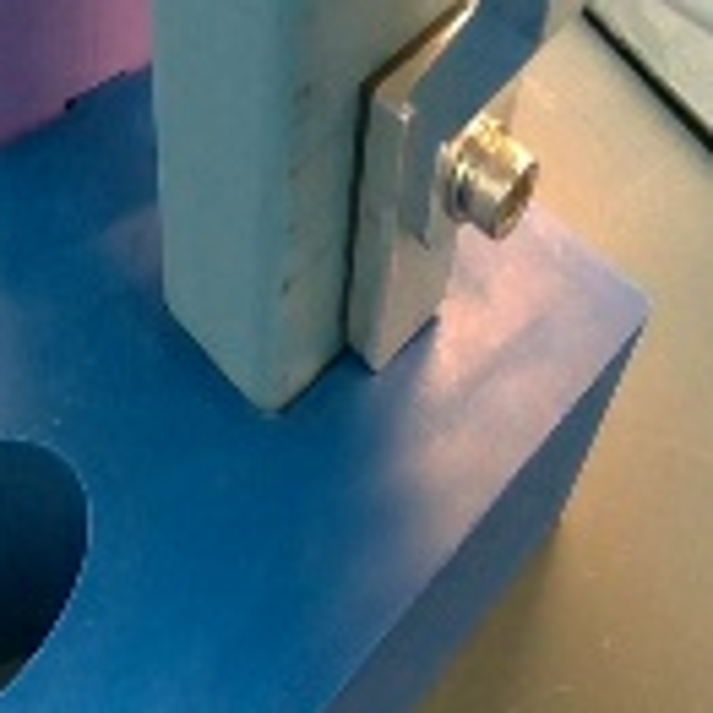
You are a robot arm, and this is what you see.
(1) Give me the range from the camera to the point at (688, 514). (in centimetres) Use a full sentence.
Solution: The camera sees the point at (688, 514) at a depth of 20.4 centimetres.
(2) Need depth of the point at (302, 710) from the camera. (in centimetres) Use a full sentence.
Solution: The point at (302, 710) appears at a camera distance of 11.6 centimetres.
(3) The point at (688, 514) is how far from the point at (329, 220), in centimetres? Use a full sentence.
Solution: A straight line from the point at (329, 220) to the point at (688, 514) would be 11.8 centimetres long.
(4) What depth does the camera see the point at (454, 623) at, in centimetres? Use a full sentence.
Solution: From the lens, the point at (454, 623) is about 16.2 centimetres away.
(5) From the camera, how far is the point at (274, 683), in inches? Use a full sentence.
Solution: The distance between the lens and the point at (274, 683) is 4.6 inches.
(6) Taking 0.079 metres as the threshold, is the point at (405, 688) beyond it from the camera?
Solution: yes
